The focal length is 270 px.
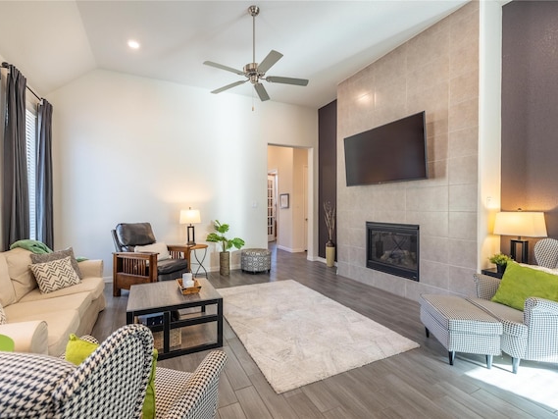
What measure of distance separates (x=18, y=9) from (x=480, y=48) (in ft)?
14.9

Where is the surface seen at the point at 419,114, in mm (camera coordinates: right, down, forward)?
(1670, -1137, 3352)

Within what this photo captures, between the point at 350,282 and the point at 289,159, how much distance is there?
4.19 m

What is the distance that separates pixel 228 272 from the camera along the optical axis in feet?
16.2

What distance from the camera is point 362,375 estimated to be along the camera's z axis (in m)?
2.04

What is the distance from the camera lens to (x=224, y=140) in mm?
5237

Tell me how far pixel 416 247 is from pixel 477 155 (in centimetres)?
131

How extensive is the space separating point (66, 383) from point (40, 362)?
8 cm

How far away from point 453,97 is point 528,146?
0.90 metres

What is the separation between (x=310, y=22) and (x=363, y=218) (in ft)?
9.30

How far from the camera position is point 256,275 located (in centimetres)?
489

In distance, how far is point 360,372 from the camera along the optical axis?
2080mm

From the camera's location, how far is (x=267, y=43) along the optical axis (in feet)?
11.9

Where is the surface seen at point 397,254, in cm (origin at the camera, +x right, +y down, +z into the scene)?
(168, 64, 397)

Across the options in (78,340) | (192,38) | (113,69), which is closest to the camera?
(78,340)

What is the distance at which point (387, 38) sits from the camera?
12.0ft

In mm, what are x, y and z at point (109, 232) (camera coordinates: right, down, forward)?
(-2746, 366, 4312)

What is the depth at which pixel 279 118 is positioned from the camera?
579cm

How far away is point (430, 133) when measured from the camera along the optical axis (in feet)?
11.5

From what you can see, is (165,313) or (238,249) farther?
(238,249)

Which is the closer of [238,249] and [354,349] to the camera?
[354,349]

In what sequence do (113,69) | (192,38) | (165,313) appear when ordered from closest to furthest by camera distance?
(165,313) → (192,38) → (113,69)
